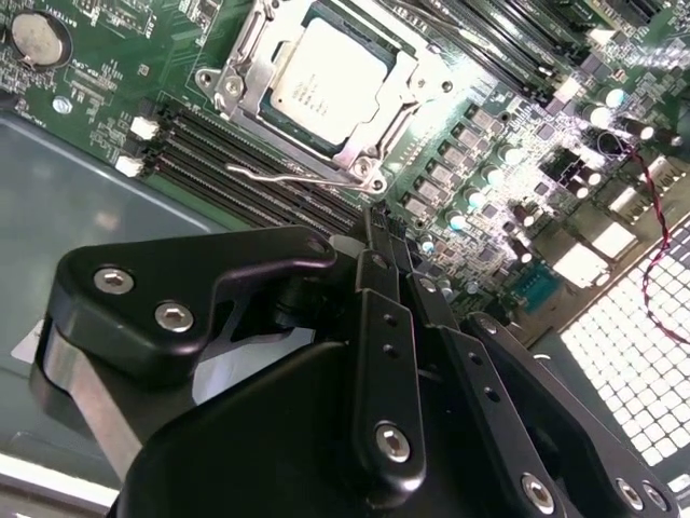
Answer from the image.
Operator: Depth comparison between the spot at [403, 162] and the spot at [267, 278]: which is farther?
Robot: the spot at [403, 162]
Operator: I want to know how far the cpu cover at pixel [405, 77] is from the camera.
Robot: ~186mm
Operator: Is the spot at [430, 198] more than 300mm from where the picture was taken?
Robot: no
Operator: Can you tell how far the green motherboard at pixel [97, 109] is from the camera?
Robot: ~199mm
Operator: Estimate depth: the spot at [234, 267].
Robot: ~90mm
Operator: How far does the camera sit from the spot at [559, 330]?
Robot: ~221mm
